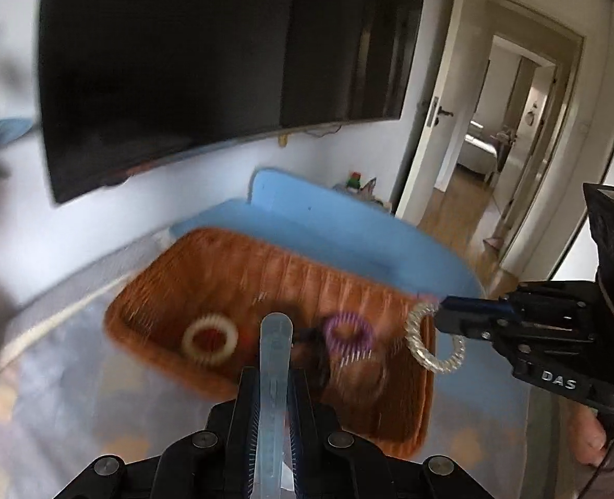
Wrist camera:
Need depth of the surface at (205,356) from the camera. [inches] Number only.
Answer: 10.8
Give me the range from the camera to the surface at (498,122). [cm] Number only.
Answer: 421.4
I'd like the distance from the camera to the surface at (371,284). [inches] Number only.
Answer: 13.9
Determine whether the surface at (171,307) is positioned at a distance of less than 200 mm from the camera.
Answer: no
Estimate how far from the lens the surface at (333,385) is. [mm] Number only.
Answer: 282
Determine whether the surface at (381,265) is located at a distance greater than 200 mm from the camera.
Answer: yes
